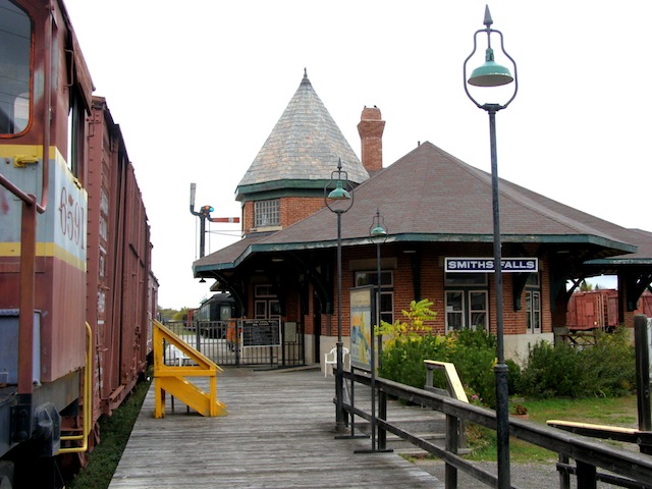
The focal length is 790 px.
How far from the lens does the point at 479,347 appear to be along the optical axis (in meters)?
17.1

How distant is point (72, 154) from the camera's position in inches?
237

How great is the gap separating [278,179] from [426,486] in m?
21.0

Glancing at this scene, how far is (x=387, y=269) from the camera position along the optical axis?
20578 millimetres

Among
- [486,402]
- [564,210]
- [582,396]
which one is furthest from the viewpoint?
[564,210]

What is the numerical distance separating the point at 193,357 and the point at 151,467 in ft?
12.5

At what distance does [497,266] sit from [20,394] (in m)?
3.44

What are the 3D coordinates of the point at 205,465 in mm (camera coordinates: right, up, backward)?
(-1354, -2473, -8898)

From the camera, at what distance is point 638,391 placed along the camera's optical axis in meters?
8.77

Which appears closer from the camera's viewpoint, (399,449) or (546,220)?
(399,449)

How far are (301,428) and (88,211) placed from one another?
5.16m

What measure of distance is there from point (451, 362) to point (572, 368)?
445cm

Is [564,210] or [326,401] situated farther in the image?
[564,210]

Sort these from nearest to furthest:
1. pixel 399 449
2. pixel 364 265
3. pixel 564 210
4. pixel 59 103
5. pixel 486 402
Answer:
pixel 59 103 → pixel 399 449 → pixel 486 402 → pixel 364 265 → pixel 564 210

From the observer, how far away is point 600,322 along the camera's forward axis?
111 ft

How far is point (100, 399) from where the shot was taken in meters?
8.71

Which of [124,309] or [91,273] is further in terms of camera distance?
[124,309]

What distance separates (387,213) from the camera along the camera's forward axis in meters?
20.8

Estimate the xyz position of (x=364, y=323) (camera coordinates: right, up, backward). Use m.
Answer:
(0.48, -0.99, -9.91)

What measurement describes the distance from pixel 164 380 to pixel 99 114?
18.1 feet

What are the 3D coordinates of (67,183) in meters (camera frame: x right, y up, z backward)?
(-1.82, 0.43, -5.58)

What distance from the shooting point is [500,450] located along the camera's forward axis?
5.82 metres

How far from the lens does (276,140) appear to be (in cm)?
3006
